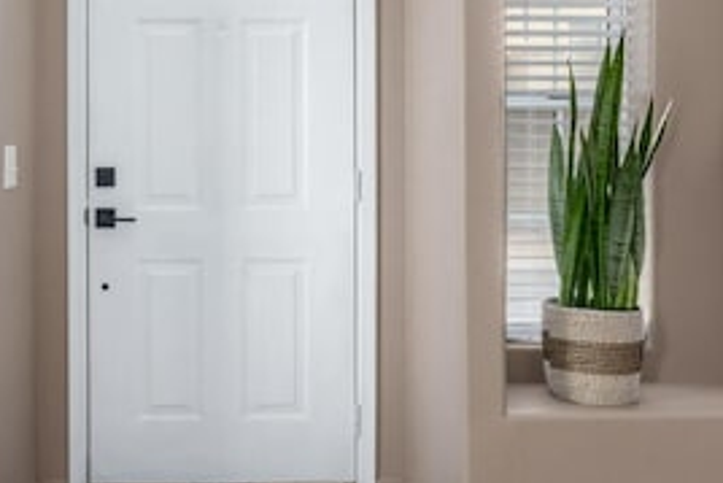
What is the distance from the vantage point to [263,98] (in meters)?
3.15

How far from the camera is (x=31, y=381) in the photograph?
304 centimetres

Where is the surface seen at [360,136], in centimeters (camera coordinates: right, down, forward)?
(-1, -36, 320)

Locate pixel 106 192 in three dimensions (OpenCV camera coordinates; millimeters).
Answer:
(-857, -161, 3103)

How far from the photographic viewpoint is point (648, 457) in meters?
2.69

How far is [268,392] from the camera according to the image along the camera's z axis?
327cm

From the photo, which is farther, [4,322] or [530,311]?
[530,311]

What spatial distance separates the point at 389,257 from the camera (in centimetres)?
326

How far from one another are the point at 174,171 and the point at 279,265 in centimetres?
48

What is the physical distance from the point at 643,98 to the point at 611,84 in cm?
43

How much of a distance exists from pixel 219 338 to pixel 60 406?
22.7 inches

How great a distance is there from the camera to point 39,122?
9.91ft

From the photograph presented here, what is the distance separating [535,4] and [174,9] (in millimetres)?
1162

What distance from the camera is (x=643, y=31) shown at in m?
3.06

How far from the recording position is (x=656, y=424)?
269 cm

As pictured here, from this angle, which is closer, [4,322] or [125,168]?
[4,322]

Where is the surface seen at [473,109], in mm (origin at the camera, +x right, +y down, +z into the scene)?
(285, -351, 2543)

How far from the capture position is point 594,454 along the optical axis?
2.67m

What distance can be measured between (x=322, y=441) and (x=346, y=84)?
1205 mm

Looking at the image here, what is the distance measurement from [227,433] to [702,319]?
155cm

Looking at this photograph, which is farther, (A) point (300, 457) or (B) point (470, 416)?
(A) point (300, 457)
